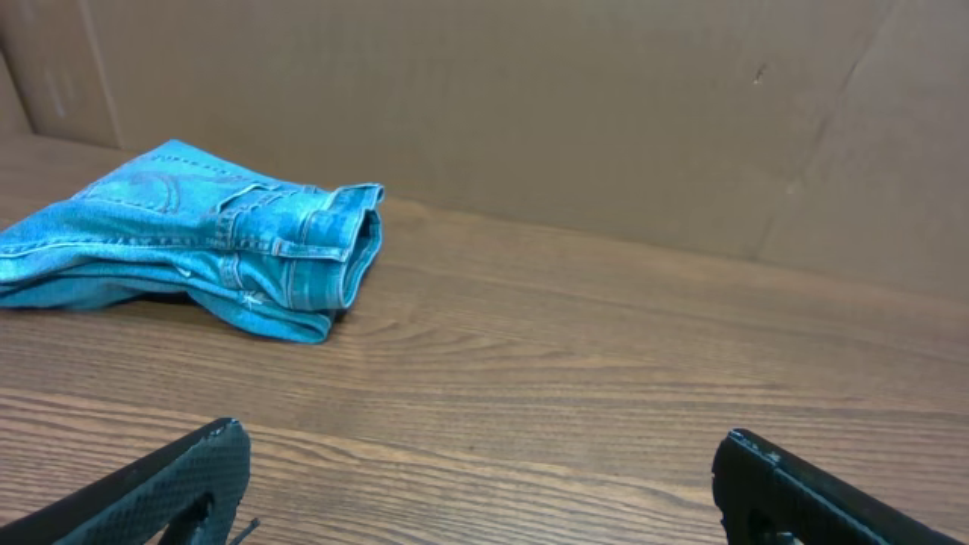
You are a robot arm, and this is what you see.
gripper approach distance the jeans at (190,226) ... 25.9 cm
fingertip-to-jeans lateral offset ... left by 21.3 cm
